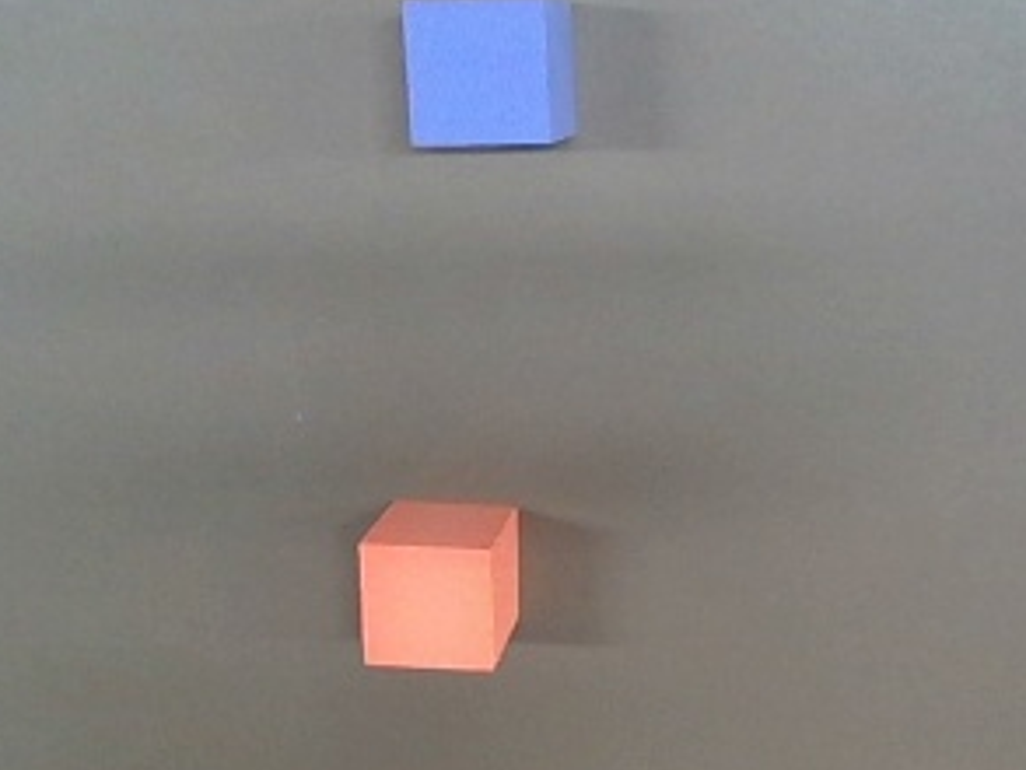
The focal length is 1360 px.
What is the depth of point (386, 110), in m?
0.624
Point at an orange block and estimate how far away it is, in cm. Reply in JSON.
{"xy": [435, 561], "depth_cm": 61.4}
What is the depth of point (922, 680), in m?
0.672
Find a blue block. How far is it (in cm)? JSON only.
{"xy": [488, 57], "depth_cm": 55.7}
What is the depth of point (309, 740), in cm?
70.7
